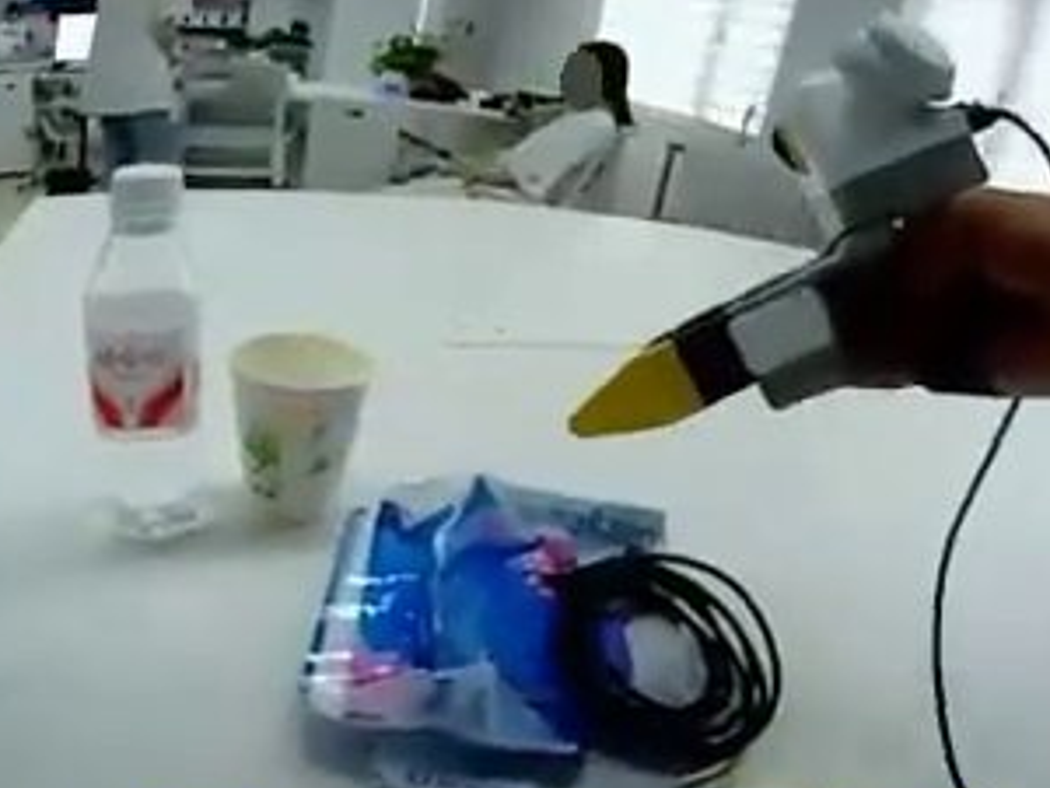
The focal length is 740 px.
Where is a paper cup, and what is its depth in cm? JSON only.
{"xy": [306, 429], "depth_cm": 33.7}
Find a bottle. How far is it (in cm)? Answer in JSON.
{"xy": [145, 313], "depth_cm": 27.3}
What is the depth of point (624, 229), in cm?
120.9
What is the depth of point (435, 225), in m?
0.955
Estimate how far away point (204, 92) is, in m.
2.553
